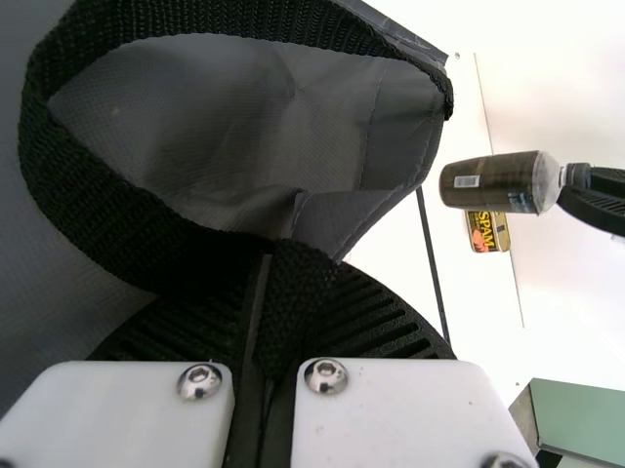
Prompt: Between the surface at (398, 267) and the surface at (566, 21), how far is it?
[1] 106 centimetres
[2] 57 centimetres
[3] 30 centimetres
Response: [2]

Prompt: Next: the surface at (398, 267) or the surface at (566, 21), which is closer to the camera?
[1] the surface at (566, 21)
[2] the surface at (398, 267)
Response: [2]

Prompt: Which one is farther, camera-wise: the surface at (527, 263) or the surface at (578, 53)?
[1] the surface at (527, 263)
[2] the surface at (578, 53)
Response: [1]

